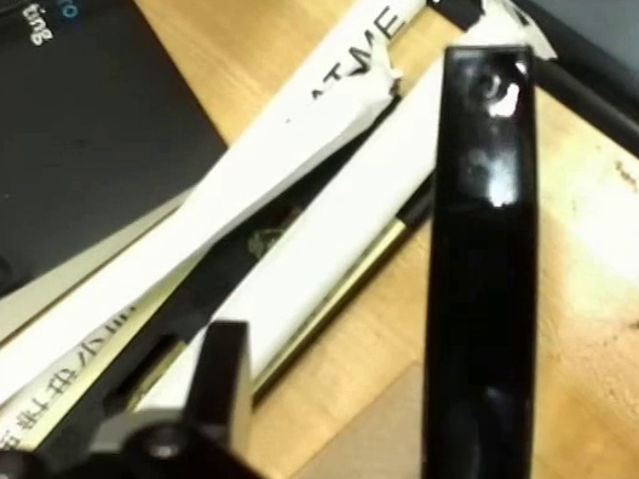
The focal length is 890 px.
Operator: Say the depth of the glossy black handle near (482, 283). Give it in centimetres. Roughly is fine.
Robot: 17
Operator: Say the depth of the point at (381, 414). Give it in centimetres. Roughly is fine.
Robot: 24
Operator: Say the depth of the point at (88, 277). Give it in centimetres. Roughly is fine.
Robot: 27
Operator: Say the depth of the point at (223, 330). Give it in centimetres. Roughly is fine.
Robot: 15
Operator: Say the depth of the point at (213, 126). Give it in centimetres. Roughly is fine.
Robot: 27
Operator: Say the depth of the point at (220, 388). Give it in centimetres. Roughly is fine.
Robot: 13
